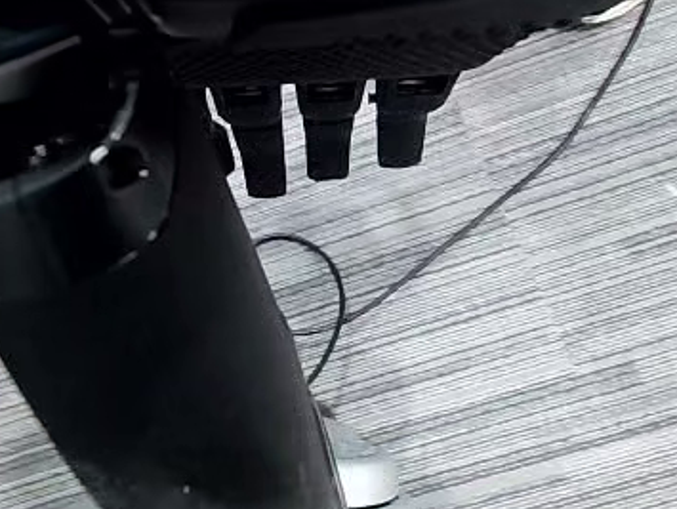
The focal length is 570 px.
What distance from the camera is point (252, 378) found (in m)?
0.077

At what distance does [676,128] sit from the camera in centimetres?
61.1

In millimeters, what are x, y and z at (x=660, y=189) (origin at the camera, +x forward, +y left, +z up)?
(601, -307, 65)

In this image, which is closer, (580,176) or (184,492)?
(184,492)

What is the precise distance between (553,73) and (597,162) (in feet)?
0.348

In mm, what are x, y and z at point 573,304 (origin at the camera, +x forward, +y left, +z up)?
(588, -220, -46)

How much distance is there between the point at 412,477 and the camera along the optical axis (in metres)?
0.565

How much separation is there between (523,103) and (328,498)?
59.7 cm

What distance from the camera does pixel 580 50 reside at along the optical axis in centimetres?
63.5

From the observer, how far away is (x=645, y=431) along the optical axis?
561 millimetres

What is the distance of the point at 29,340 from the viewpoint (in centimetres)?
6.4

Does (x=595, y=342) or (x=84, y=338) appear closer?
(x=84, y=338)

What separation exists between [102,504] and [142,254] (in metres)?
0.044

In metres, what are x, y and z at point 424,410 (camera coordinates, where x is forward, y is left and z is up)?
(0.577, -0.079, -0.149)

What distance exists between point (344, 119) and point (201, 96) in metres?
0.063

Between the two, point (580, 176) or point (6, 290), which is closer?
point (6, 290)

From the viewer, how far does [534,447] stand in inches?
22.22

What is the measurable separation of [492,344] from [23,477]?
0.486 metres

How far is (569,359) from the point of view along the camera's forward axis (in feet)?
1.898

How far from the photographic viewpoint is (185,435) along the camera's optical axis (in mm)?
74

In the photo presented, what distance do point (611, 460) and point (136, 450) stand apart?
1.879 ft
